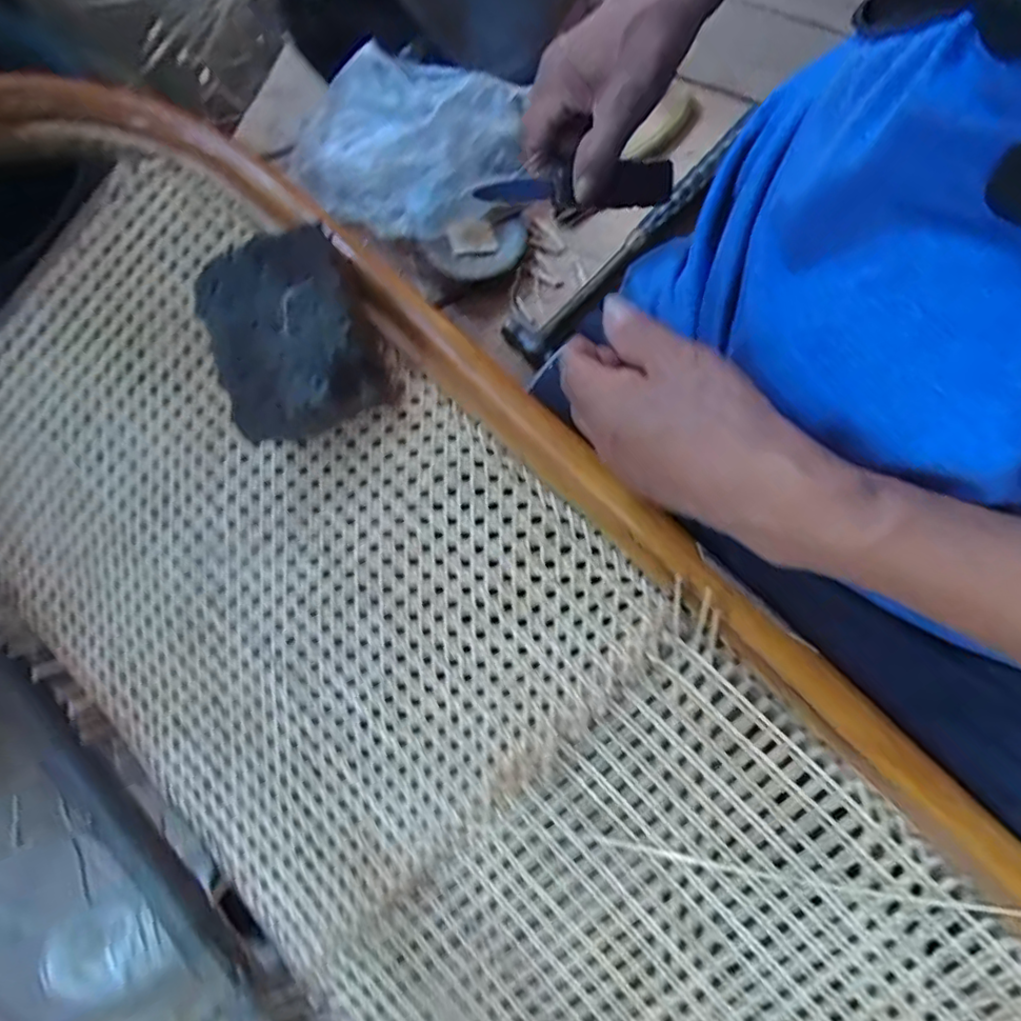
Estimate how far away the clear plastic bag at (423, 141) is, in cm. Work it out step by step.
Opposite edges: (311, 115), (518, 172)
True size ≈ 17.4 cm
Apparent size = sqrt((518 - 311)^2 + (172 - 115)^2) = 215 px
Focal length ≈ 610 px
Depth = focal length * true size / apparent size = 610 * 17.4 / 215 = 49.4 cm
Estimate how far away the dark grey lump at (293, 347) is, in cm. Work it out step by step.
Opposite edges: (252, 237), (319, 434)
True size ≈ 13.9 cm
Apparent size = sqrt((319 - 252)^2 + (434 - 237)^2) = 208 px
Depth = focal length * true size / apparent size = 610 * 13.9 / 208 = 40.8 cm
